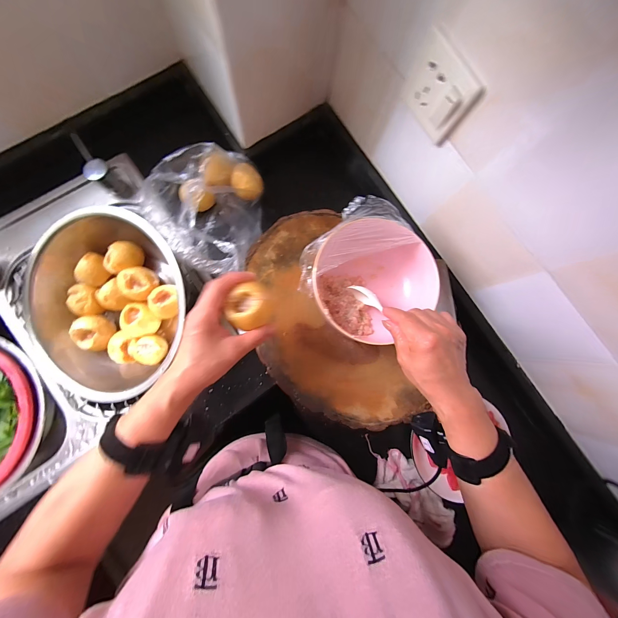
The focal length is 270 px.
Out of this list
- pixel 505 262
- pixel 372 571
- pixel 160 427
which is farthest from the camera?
pixel 505 262

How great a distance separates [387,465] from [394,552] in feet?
1.059

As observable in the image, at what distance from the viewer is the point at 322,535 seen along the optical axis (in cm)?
20.1

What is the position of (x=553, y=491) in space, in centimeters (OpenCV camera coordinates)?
(43.6, 32.5, 48.1)

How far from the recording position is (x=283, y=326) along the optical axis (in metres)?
0.435

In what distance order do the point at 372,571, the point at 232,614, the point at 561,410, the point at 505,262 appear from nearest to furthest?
1. the point at 232,614
2. the point at 372,571
3. the point at 505,262
4. the point at 561,410

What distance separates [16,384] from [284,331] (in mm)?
566

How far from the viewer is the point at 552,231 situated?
323 mm

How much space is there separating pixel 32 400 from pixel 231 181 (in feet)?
1.933

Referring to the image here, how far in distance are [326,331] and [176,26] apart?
21.98 inches

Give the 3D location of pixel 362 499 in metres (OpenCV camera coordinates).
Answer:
(0.045, 0.160, 0.227)

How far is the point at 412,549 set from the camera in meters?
0.195

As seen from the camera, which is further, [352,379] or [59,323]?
[59,323]

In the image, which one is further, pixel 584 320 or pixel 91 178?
pixel 91 178

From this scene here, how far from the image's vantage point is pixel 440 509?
18.04 inches

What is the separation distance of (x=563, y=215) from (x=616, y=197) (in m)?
0.050

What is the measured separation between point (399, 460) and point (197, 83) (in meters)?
0.781

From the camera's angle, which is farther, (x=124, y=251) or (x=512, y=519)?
(x=124, y=251)

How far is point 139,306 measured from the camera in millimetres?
485

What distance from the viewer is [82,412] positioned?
478mm

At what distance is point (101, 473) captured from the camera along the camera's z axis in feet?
0.840

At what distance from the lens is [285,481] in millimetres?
270

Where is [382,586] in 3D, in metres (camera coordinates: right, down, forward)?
(0.048, 0.181, 0.176)
